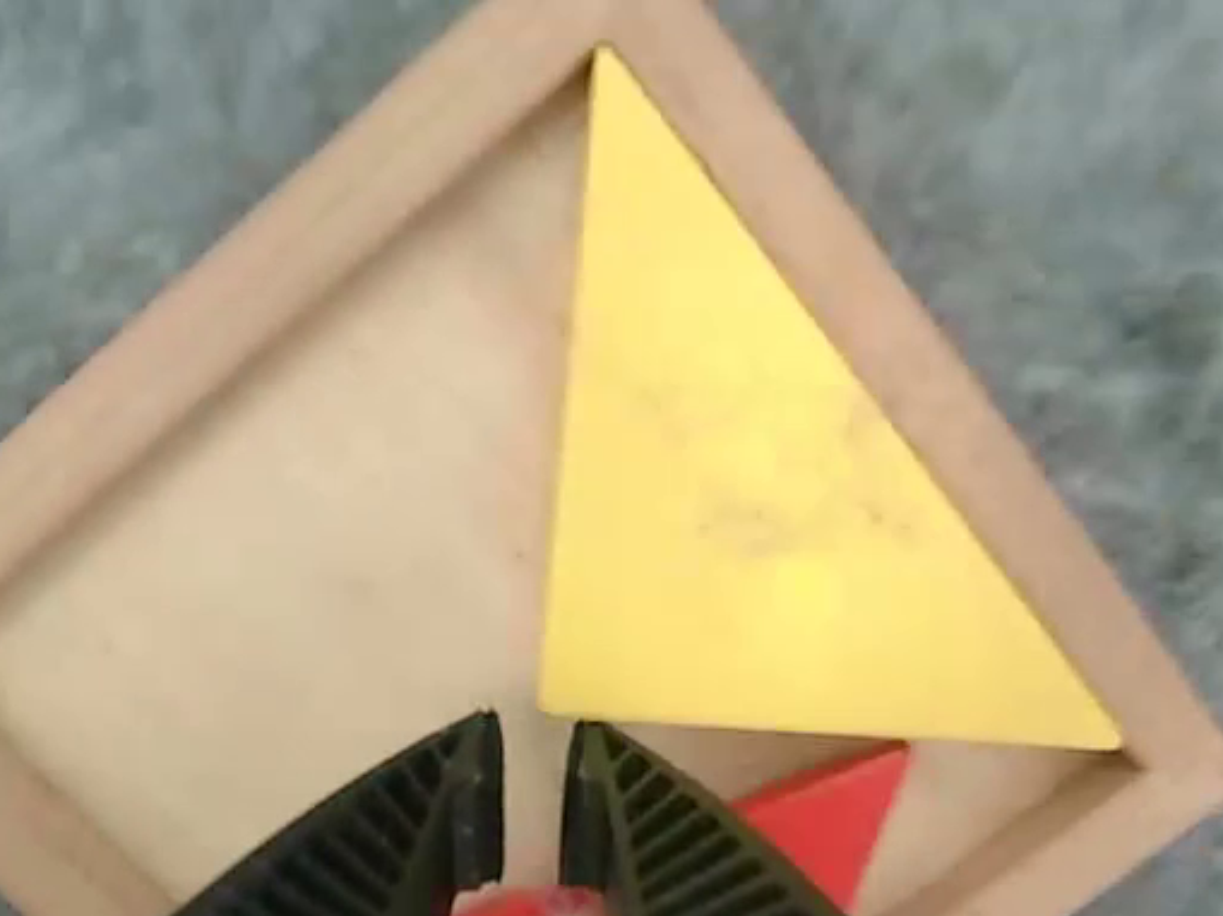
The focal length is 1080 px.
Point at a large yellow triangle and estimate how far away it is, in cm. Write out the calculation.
Position in the image: (736, 532)
Opposite edges: (544, 632), (866, 392)
Span in the image = √((866 − 544)² + (632 − 392)²) = 402 px
True span ≈ 4.4 cm
Distance = focal length × true span ÷ span in the image = 1080 × 4.4 ÷ 402 = 11.8 cm
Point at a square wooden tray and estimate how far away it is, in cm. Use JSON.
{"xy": [138, 385], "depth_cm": 11.5}
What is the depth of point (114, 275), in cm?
12.0
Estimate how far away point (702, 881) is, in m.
0.10
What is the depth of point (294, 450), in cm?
12.3
